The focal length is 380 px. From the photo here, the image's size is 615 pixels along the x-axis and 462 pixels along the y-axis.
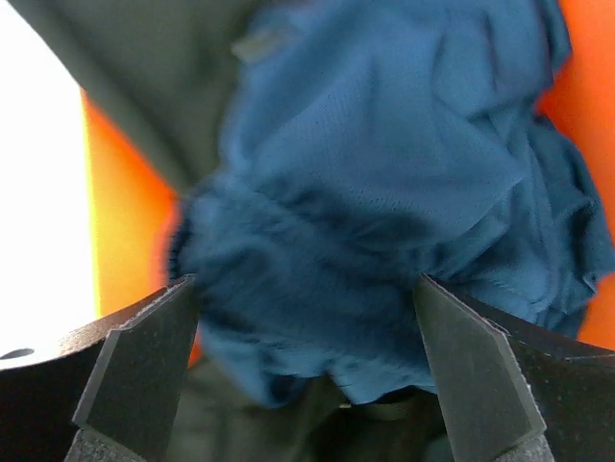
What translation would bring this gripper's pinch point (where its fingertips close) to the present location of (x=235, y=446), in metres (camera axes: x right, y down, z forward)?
(-0.040, 0.098, 0.059)

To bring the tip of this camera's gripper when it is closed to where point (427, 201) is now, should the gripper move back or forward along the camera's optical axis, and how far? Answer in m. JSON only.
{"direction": "back", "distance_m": 0.023}

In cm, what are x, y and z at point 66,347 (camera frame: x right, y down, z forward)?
(-5.2, 2.4, 7.9)

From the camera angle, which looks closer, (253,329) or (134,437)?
(134,437)

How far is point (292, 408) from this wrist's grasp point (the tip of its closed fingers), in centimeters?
10.7

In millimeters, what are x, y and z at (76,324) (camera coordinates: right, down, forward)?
(-267, 102, 423)

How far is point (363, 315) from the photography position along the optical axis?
13.6cm

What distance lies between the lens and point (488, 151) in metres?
0.132

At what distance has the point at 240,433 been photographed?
0.696 feet

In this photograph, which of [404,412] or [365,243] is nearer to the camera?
[365,243]

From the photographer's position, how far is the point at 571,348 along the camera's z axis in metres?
0.075

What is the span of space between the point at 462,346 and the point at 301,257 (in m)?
0.057

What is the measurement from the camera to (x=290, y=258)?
0.425ft

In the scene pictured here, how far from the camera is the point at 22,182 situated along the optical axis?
18.34 inches

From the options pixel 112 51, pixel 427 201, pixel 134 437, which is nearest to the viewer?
pixel 134 437

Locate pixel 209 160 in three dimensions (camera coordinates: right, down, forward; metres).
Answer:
(-0.063, -0.046, 0.233)

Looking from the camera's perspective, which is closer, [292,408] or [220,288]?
[220,288]

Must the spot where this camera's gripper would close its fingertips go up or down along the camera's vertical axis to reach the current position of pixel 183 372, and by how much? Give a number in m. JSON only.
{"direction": "down", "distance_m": 0.028}

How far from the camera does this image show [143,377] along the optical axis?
99mm

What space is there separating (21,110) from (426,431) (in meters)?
0.579

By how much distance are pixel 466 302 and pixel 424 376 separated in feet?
0.159

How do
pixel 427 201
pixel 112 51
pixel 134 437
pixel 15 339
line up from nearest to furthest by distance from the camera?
pixel 134 437 → pixel 427 201 → pixel 112 51 → pixel 15 339

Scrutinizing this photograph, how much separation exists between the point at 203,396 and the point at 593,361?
0.208 m

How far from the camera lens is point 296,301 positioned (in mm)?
131

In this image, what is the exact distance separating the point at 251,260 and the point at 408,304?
61 millimetres

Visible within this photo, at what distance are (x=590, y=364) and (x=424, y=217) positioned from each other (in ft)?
0.232

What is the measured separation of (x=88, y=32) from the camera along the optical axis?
0.655ft
